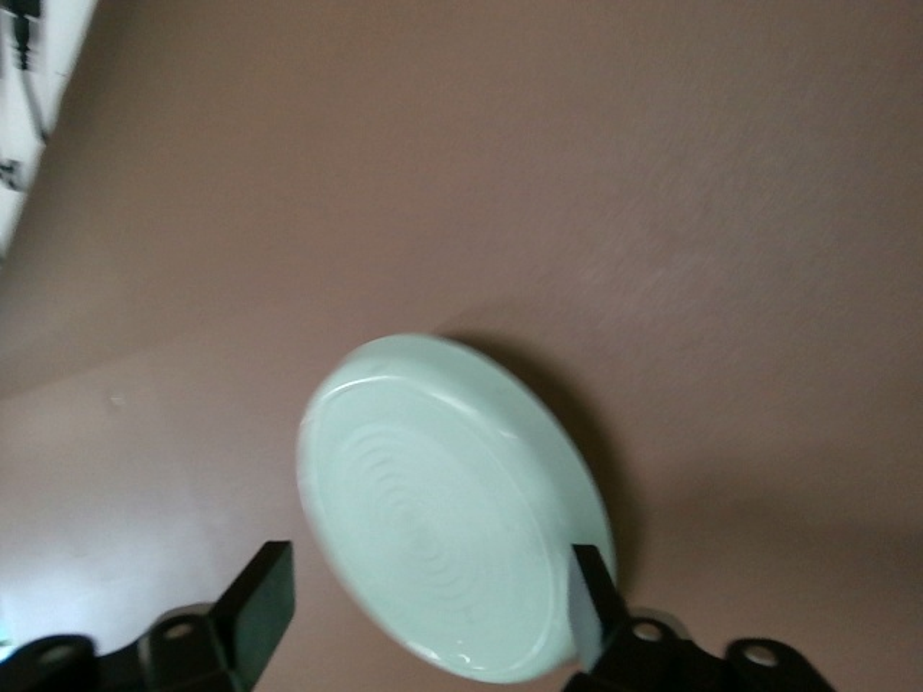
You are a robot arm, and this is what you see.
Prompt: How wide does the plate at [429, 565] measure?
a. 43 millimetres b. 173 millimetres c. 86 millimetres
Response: b. 173 millimetres

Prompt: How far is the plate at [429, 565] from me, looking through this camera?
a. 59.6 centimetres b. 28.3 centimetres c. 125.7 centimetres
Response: b. 28.3 centimetres

